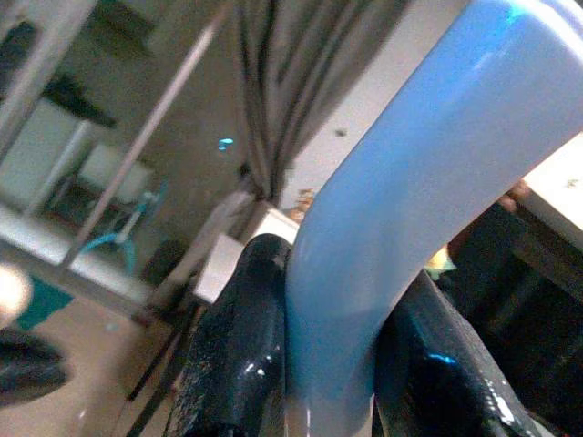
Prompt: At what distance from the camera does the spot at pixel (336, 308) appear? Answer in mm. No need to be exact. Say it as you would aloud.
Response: Sixty-four millimetres.

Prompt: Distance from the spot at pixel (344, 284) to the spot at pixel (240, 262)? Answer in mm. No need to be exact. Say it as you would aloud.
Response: Twenty-five millimetres.

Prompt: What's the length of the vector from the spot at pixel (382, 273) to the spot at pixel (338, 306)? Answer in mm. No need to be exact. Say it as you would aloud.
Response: Ten millimetres.

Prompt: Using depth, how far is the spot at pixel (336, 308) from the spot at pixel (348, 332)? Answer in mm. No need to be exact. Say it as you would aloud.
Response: Six millimetres.

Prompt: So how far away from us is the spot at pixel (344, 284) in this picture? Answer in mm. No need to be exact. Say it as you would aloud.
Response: Sixty-two millimetres.

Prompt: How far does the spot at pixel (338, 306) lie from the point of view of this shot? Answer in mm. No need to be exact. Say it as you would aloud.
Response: Sixty-three millimetres.

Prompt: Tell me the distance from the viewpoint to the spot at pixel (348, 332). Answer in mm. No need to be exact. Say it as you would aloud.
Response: Sixty-five millimetres.

